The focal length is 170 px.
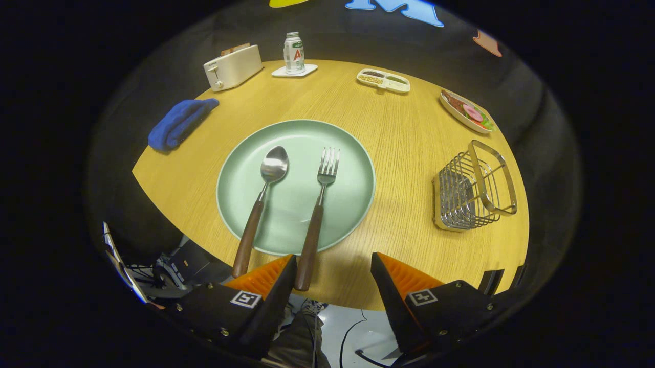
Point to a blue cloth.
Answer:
(180, 122)

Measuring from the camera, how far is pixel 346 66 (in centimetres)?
47.4

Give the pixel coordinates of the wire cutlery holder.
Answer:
(468, 191)

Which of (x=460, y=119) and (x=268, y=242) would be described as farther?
(x=460, y=119)

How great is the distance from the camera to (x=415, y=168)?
0.782ft

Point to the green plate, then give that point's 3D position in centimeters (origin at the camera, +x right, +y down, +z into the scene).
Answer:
[297, 225], at (-4.0, 4.7, 19.1)

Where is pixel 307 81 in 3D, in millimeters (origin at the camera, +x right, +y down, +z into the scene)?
(-70, -367, 386)

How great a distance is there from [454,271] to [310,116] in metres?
0.387

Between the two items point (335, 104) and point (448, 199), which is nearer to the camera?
point (448, 199)

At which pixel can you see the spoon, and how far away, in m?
(259,204), 0.177 m

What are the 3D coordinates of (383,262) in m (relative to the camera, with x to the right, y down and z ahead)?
(0.043, 0.069, 0.125)

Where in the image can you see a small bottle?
(294, 52)

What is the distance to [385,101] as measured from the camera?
0.332 m

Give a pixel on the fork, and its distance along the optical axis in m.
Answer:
[318, 215], 0.179 m

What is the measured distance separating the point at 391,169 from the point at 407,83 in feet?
1.331

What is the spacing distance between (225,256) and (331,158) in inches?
8.50

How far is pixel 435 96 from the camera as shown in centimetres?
38.5

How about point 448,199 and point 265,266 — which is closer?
point 265,266

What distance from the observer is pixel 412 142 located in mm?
266

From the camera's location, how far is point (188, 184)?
218 millimetres

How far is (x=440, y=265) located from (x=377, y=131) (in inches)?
10.44

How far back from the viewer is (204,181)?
22.2 cm

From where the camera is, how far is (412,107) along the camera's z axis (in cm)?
32.8
